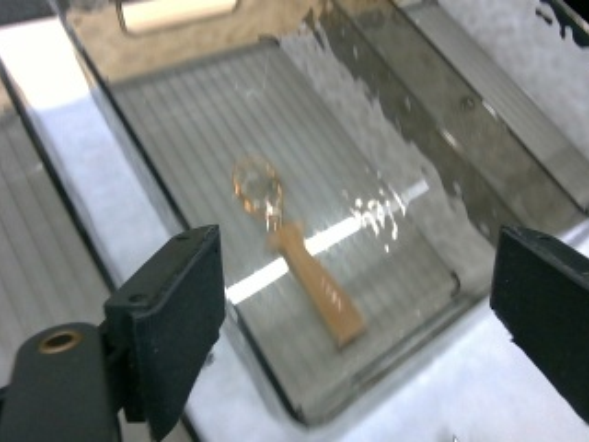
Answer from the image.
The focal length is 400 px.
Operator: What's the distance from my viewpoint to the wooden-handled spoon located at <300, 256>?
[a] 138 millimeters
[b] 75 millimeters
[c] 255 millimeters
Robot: c
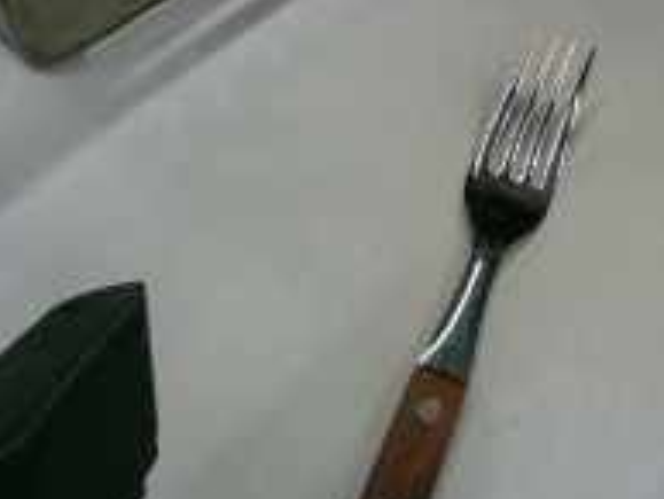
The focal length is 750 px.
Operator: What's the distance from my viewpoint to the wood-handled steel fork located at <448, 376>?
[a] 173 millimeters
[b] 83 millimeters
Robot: a
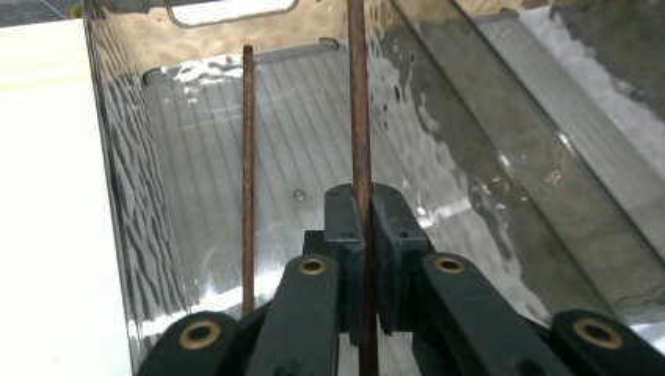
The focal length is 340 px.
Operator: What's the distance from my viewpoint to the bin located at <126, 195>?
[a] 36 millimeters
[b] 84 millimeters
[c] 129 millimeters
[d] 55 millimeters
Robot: c
